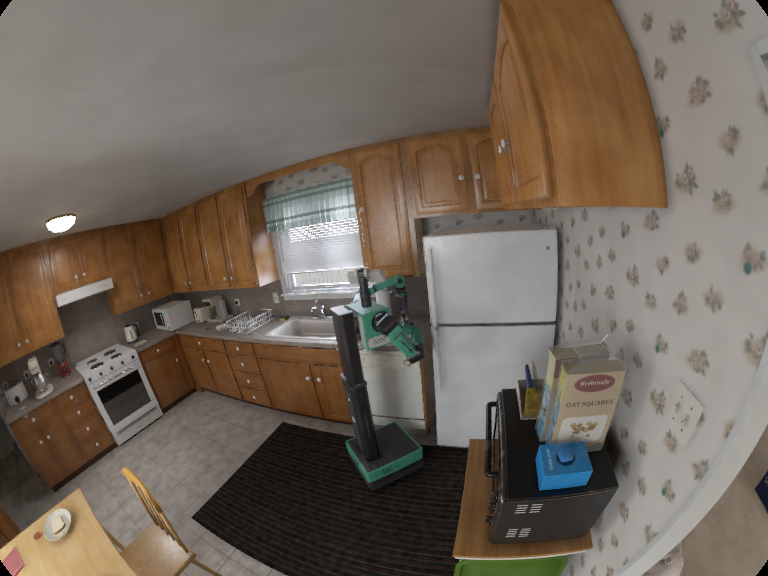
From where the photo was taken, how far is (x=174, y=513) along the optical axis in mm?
1245

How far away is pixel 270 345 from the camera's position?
2338mm

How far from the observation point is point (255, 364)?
2476 millimetres

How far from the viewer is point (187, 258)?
284.5 cm

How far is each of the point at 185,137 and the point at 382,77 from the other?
0.988 m

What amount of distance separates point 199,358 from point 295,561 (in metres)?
2.547

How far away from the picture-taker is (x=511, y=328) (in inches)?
60.64

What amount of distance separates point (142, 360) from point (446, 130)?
3769mm

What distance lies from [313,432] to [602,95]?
9.395 ft

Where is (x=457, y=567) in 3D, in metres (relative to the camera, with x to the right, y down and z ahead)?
(0.276, 1.050, 0.669)

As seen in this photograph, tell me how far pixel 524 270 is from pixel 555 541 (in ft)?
4.287

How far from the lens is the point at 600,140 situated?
428 millimetres

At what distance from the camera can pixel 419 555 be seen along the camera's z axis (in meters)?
1.097

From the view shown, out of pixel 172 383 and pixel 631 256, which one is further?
pixel 172 383

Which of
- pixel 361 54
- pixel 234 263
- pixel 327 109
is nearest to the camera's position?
pixel 361 54

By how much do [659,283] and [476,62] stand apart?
0.980 metres

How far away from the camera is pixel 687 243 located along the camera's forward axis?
0.349m

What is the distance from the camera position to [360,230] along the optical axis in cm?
212.8

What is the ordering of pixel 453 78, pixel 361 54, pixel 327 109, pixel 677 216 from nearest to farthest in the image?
pixel 677 216
pixel 361 54
pixel 453 78
pixel 327 109

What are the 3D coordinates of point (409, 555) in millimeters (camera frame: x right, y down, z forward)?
(146, 1529, 1105)

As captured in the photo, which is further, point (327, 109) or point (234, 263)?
point (234, 263)

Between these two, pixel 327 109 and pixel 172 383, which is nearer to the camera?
pixel 327 109

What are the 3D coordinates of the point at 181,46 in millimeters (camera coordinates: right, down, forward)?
(-552, -658, 426)
